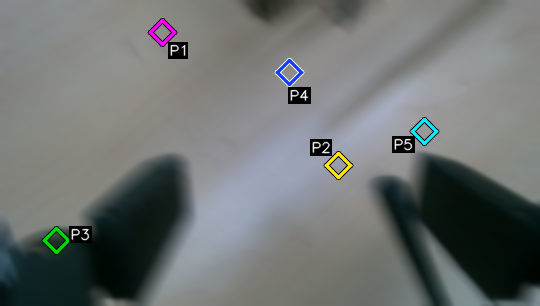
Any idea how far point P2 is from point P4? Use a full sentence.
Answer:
The real-world distance between point P2 and point P4 is approximately 3 in.
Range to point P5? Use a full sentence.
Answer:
Point P5 lies at roughly 7 in from the camera.
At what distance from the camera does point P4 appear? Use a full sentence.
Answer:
The distance from the camera to point P4 is 8 in.
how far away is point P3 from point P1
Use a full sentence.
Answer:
The distance separating point P1 and point P3 is roughly 8 in.
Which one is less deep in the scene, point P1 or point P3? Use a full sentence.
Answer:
Comparing point P1 with point P3, the nearer to the camera is point P3.
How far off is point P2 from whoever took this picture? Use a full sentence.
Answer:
From where the picture was taken, point P2 is about 7 in away.
